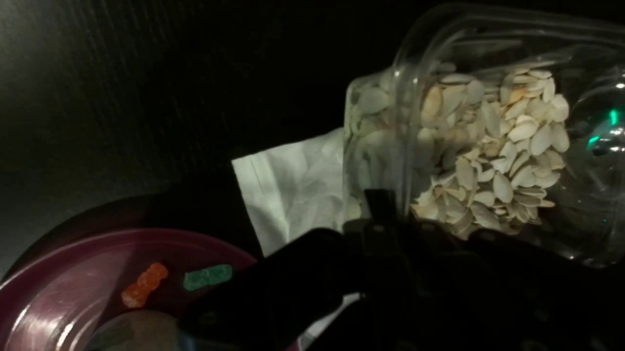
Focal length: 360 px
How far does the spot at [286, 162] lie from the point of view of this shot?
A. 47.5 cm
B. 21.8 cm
B
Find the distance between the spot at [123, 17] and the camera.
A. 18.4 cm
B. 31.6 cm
A
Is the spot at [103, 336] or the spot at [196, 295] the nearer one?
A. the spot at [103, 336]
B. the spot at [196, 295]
A
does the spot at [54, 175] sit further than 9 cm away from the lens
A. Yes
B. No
A
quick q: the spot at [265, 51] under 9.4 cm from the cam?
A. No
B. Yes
A
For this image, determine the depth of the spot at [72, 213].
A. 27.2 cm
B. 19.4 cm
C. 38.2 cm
B
